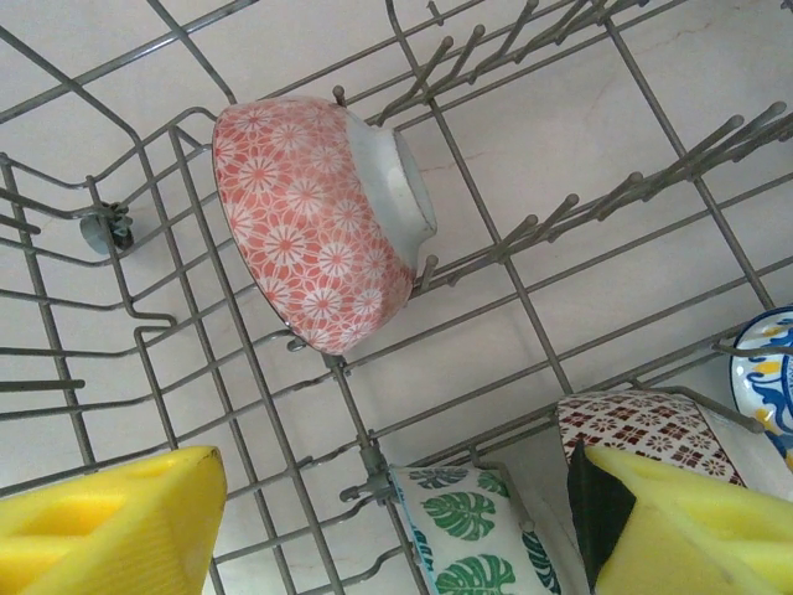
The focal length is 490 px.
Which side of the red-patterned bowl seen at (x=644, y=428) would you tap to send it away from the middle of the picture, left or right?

Left

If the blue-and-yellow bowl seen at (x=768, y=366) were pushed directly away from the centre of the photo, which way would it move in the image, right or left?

Right

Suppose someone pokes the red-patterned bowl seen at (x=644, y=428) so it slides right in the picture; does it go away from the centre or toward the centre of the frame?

Away from the centre

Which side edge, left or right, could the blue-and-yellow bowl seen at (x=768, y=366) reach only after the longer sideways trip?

Left

